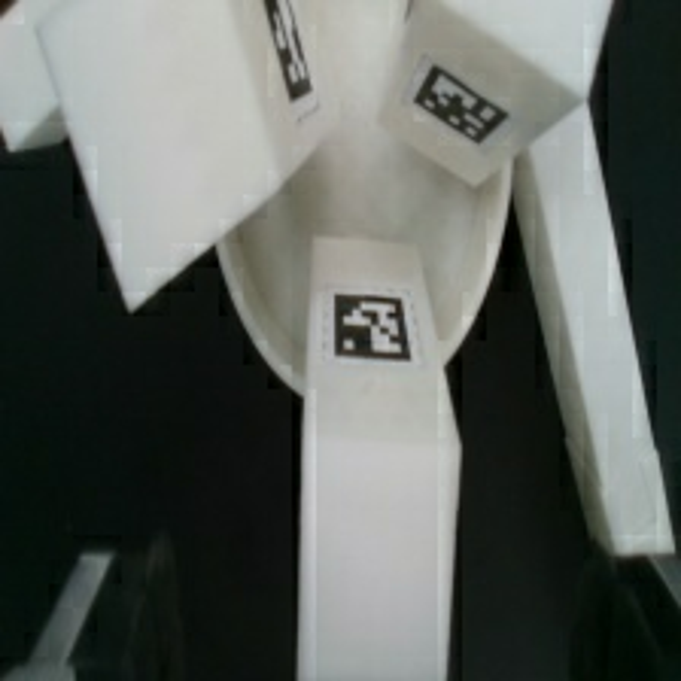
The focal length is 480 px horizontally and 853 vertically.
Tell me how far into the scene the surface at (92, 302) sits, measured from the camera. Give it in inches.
About 7.6 in from the camera.
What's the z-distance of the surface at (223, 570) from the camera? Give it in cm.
21.2 cm, roughly.
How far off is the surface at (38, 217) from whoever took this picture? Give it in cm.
Looks like 18.7 cm.
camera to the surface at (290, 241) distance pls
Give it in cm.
The surface at (290, 241) sits about 18.2 cm away.
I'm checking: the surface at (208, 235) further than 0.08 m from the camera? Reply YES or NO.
YES
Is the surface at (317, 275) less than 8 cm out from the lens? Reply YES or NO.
NO
